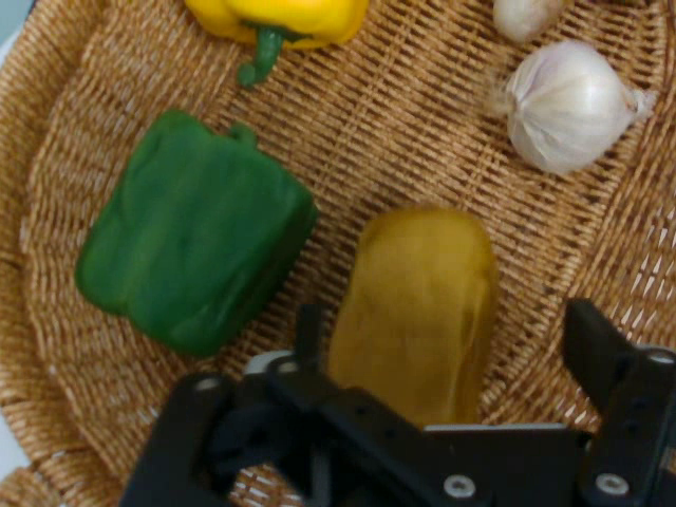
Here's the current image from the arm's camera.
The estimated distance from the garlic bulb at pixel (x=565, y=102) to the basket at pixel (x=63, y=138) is 18.9 centimetres.
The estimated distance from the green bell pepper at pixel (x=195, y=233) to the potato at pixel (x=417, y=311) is 7.9 centimetres.
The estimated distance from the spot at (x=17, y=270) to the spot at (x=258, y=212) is 9.0 centimetres.
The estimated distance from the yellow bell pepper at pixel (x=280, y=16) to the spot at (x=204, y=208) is 7.7 centimetres.
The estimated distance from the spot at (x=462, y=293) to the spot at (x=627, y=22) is 15.6 centimetres.
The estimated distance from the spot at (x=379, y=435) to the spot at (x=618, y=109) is 18.3 centimetres.
